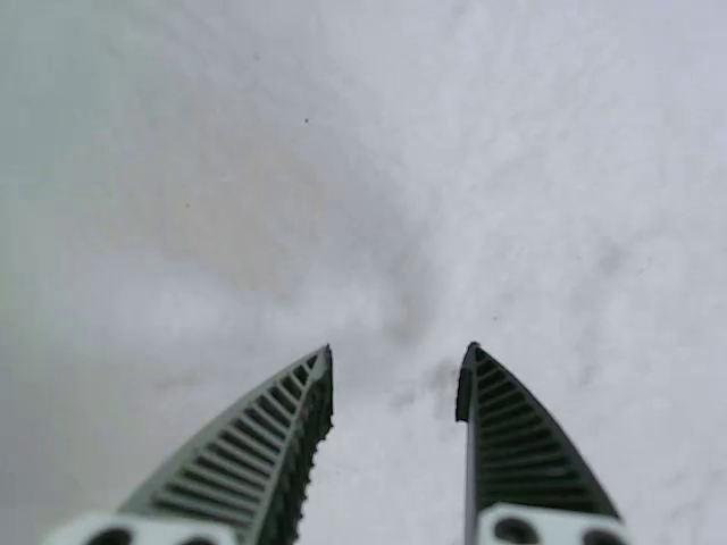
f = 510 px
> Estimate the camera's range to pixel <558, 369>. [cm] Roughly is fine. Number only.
14
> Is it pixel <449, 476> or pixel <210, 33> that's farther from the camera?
pixel <449, 476>
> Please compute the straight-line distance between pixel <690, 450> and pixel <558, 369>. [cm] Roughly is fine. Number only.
5
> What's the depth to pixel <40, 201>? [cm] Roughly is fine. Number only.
13
